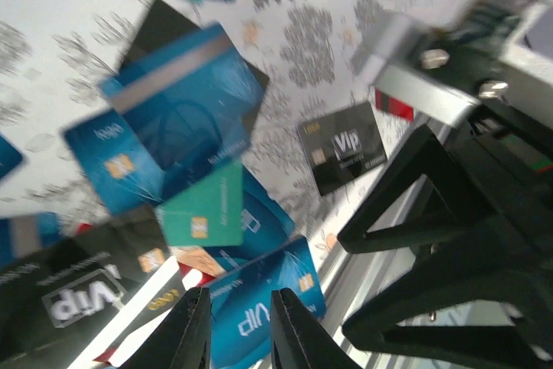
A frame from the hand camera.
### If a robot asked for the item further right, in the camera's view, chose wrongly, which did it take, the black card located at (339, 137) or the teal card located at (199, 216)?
the teal card

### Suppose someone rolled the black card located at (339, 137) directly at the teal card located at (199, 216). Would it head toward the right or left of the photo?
left

